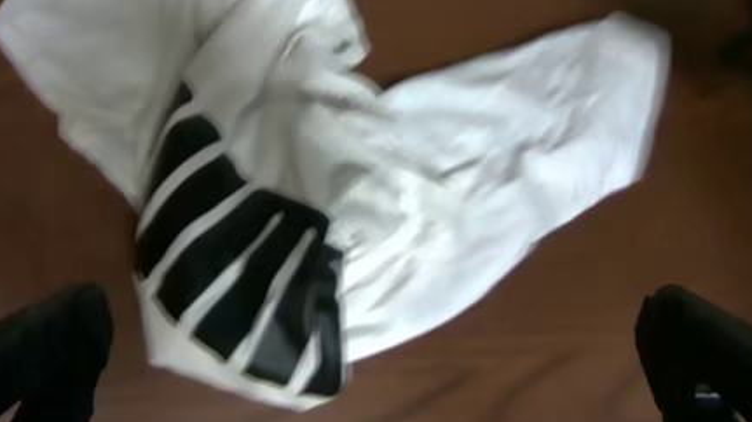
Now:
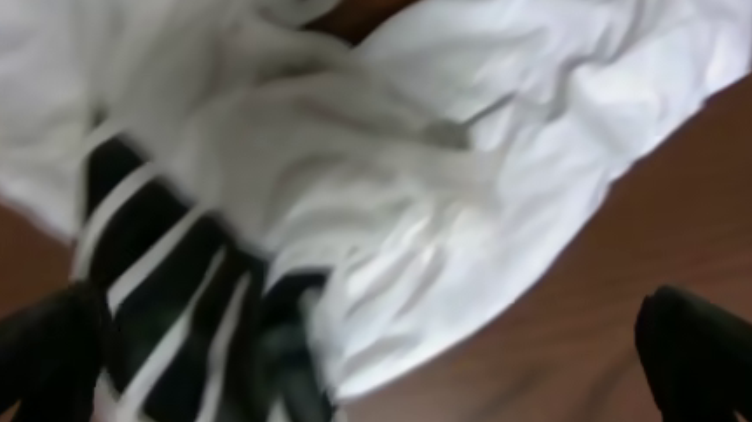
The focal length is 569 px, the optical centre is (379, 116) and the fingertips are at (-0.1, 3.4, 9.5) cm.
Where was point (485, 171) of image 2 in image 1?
[458, 208]
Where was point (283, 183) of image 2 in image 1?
[335, 177]
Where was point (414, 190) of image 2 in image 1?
[413, 207]
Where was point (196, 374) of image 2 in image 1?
[248, 304]
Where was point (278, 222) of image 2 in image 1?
[335, 200]
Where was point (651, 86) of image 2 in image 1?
[573, 175]
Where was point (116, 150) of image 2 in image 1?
[200, 125]
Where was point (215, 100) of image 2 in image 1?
[267, 107]
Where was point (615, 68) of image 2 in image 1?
[551, 156]
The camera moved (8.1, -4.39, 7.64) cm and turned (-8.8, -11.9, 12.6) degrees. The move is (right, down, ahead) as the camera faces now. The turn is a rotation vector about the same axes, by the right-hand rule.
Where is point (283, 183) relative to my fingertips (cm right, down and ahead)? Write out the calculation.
In image 1: (335, 177)
Lens distortion: small
Without the rotation = (335, 177) rotated by (8.8, 11.9, -12.6) degrees = (458, 85)
Disparity in x = 458 - 283 = 175 px
Pixels from centre = 458 - 379 = 79 px
Depth = (focal length * move right - pixels from centre * move ahead) / disparity = (569 * 8.1 - 79 * 7.64) / 175 = (4608.9 - 603.56) / 175 = 4005.34 / 175 = 22.9 cm
Right of the camera = (x - centre x) * depth / focal length = (283 - 379) * 22.9 / 569 = -3.9 cm
Down from the camera = (y - centre y) * depth / focal length = (183 - 116) * 22.9 / 569 = 2.7 cm
Offset = (right, down, depth) - fingertips = (-3.9, 2.7, 22.9) - (-0.1, 3.4, 9.5) = (-3.8, -0.7, 13.4) cm
Is that point where the fingertips would close? no
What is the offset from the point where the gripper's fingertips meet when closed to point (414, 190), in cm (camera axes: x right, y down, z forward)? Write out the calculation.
In image 1: (413, 207)
Lens distortion: small
Without the rotation = (413, 207) rotated by (8.8, 11.9, -12.6) degrees = (543, 98)
Disparity in x = 543 - 414 = 129 px
Pixels from centre = 543 - 379 = 164 px
Depth = (focal length * move right - pixels from centre * move ahead) / disparity = (569 * 8.1 - 164 * 7.64) / 129 = (4608.9 - 1252.96) / 129 = 3355.94 / 129 = 26.0 cm
Right of the camera = (x - centre x) * depth / focal length = (414 - 379) * 26.0 / 569 = 1.6 cm
Down from the camera = (y - centre y) * depth / focal length = (190 - 116) * 26.0 / 569 = 3.4 cm
Offset = (right, down, depth) - fingertips = (1.6, 3.4, 26.0) - (-0.1, 3.4, 9.5) = (1.7, 0.0, 16.5) cm
Is that point where the fingertips would close? no
